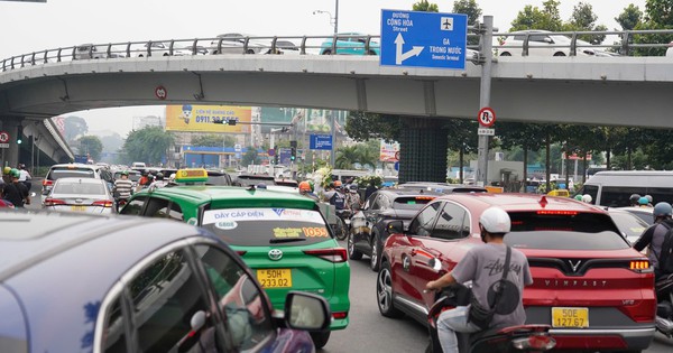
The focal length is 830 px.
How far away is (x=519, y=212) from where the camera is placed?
7023mm

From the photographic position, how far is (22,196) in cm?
1602

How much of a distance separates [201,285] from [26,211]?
0.81m

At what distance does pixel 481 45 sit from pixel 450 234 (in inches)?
595

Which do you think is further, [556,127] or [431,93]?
[556,127]

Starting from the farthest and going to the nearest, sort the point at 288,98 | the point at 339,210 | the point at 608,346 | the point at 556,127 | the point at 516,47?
the point at 556,127, the point at 288,98, the point at 516,47, the point at 339,210, the point at 608,346

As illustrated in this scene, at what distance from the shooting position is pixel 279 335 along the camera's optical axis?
371 cm

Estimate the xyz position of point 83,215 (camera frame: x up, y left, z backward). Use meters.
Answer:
(-0.14, 0.93, -3.05)

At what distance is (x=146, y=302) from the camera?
261 centimetres

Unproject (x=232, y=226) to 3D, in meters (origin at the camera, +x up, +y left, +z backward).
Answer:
(-0.44, 0.90, -7.19)

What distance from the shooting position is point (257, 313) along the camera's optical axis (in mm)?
3576

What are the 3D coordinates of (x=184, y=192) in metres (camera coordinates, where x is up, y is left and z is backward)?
(-0.15, 1.43, -7.83)

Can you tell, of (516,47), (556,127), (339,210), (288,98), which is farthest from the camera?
(556,127)

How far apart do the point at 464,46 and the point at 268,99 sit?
11.3 metres

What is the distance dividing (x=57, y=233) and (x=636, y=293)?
5.48 meters

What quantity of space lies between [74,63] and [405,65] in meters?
20.1

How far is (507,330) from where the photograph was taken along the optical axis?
5199 mm

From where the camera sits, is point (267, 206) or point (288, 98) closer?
point (267, 206)

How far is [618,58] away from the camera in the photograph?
23.3 meters

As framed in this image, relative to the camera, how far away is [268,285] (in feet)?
23.3

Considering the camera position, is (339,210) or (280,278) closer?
(280,278)

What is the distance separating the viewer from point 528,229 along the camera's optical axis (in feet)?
22.9

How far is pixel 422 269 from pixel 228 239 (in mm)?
2015
